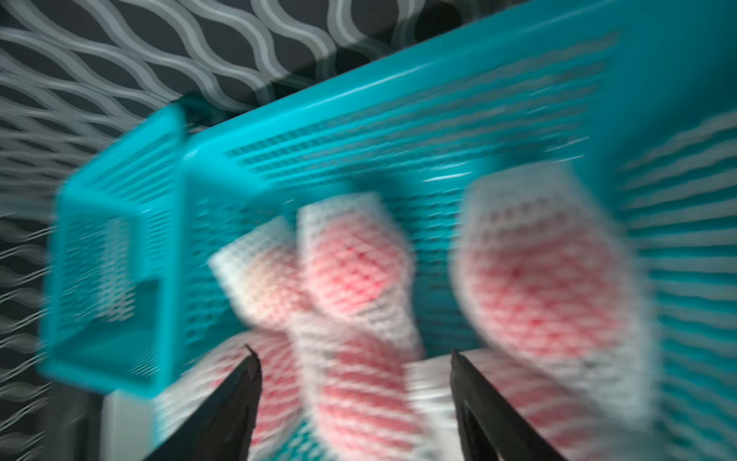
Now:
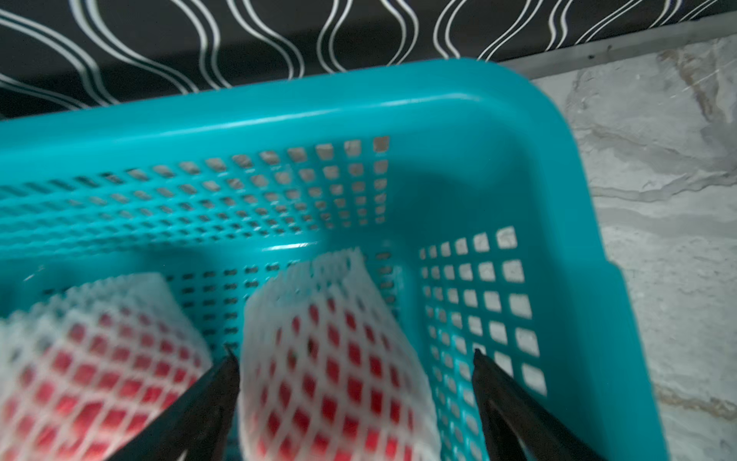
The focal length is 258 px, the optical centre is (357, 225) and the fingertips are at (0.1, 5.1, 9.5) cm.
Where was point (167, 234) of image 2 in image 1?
[380, 162]
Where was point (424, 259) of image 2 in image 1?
[626, 170]
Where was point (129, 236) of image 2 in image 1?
[350, 167]
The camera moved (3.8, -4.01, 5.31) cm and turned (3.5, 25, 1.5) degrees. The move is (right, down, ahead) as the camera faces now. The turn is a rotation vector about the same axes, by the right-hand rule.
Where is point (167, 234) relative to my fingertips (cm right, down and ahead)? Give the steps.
Match in image 1: (380, 162)
Lens distortion: small
With the camera's turn undone = (380, 162) rotated by (-3.5, -25, -1.5) degrees = (262, 176)
Disparity in x = 262 - 167 = 95 px
Pixels from centre = 262 - 357 = -95 px
Depth = (focal length * move right - pixels from centre * move ahead) / disparity = (258 * 3.8 - (-95) * 5.31) / 95 = (980.4 - (-504.45)) / 95 = 1484.85 / 95 = 15.6 cm
Right of the camera = (x - centre x) * depth / focal length = (167 - 357) * 15.6 / 258 = -11.5 cm
Down from the camera = (y - centre y) * depth / focal length = (234 - 225) * 15.6 / 258 = 0.5 cm
From the fingertips = (right, down, depth) - fingertips = (-11.5, 0.5, 15.6) - (0.1, 5.1, 9.5) = (-11.6, -4.6, 6.1) cm
Between the fingers? no
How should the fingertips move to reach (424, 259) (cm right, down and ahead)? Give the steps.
Match in image 1: (626, 170)
Lens distortion: small, but non-square pixels can throw off triangulation
Depth by eye ≈ 15.3 cm
Right of the camera = (x - centre x) * depth / focal length = (424 - 357) * 15.3 / 258 = 4.0 cm
Down from the camera = (y - centre y) * depth / focal length = (259 - 225) * 15.3 / 258 = 2.0 cm
From the fingertips = (right, down, depth) - fingertips = (4.0, 2.0, 15.3) - (0.1, 5.1, 9.5) = (3.9, -3.1, 5.8) cm
Between the fingers? no
